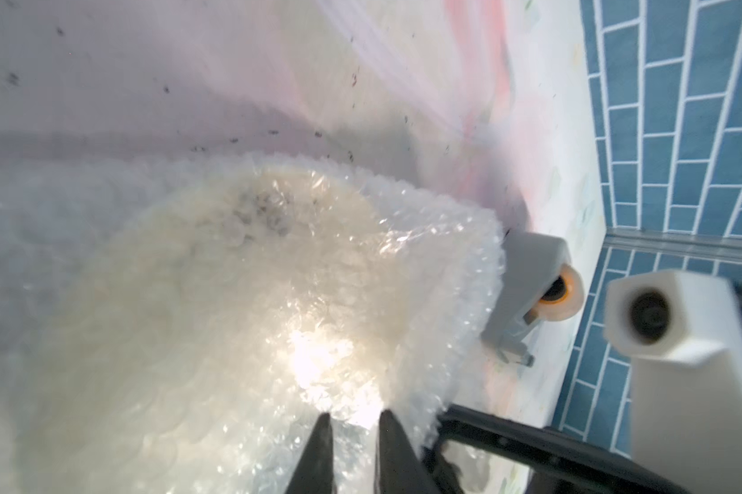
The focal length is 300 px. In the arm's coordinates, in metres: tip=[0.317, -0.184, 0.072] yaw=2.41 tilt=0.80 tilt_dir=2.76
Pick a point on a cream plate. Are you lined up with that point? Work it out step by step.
Cream plate: at (234, 310)
Spot straight below the gripper: (282, 341)
Offset right in the image ≈ -0.017 m
Offset up in the image ≈ 0.018 m
Image right, in the arm's axes = (cos(yaw), sin(yaw)) = (cos(2.41), sin(2.41)) = (-0.744, 0.668)
Image up, in the arm's axes = (-sin(yaw), cos(yaw)) = (-0.668, -0.744)
Move = offset right * image right + offset up * image up = -0.017 * (-0.744, 0.668) + 0.018 * (-0.668, -0.744) = (0.001, -0.025) m
Goal = tip + move = (0.317, -0.184) + (0.001, -0.025) = (0.318, -0.209) m
Length of the move = sqrt(0.001^2 + (-0.025)^2) = 0.025 m
Lined up (within 0.02 m)? 0.025 >= 0.02, so no
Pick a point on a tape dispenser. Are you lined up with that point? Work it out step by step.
Tape dispenser: at (536, 296)
Spot straight below the gripper: (282, 341)
Offset right in the image ≈ 0.218 m
Offset up in the image ≈ -0.034 m (measured in the arm's xy plane; from this camera angle, the point appears above the landing spot)
Image right, in the arm's axes = (cos(yaw), sin(yaw)) = (cos(2.41), sin(2.41)) = (-0.744, 0.668)
Image up, in the arm's axes = (-sin(yaw), cos(yaw)) = (-0.668, -0.744)
Move = offset right * image right + offset up * image up = 0.218 * (-0.744, 0.668) + (-0.034) * (-0.668, -0.744) = (-0.139, 0.171) m
Goal = tip + move = (0.317, -0.184) + (-0.139, 0.171) = (0.178, -0.013) m
Length of the move = sqrt((-0.139)^2 + 0.171^2) = 0.220 m
Lined up (within 0.02 m)? 0.220 >= 0.02, so no
